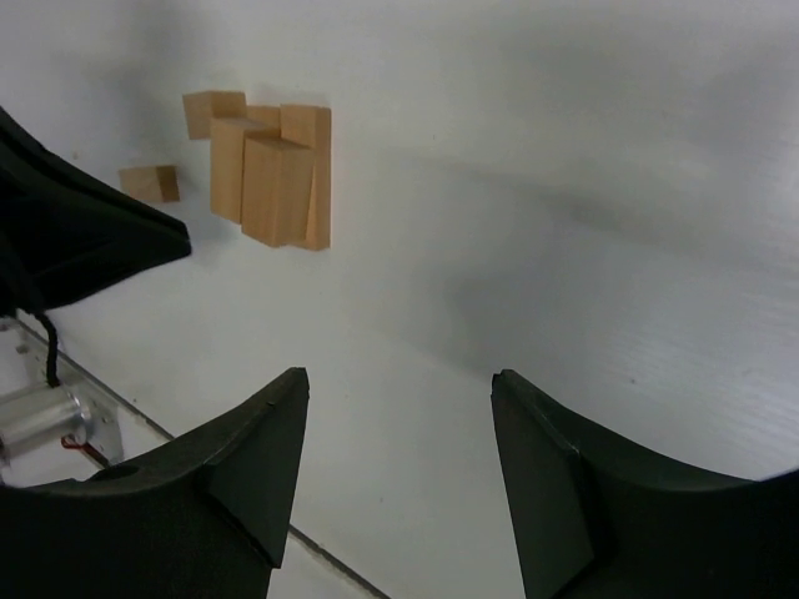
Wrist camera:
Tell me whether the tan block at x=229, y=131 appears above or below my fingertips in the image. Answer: Above
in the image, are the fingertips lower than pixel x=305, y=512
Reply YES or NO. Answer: NO
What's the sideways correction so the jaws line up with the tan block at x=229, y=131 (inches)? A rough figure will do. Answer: Left by 3 in
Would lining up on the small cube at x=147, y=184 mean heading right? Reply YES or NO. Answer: NO
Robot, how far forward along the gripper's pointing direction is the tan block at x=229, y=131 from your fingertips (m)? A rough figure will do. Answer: 0.14 m
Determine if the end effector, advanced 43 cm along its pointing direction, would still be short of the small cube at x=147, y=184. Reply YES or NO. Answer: NO
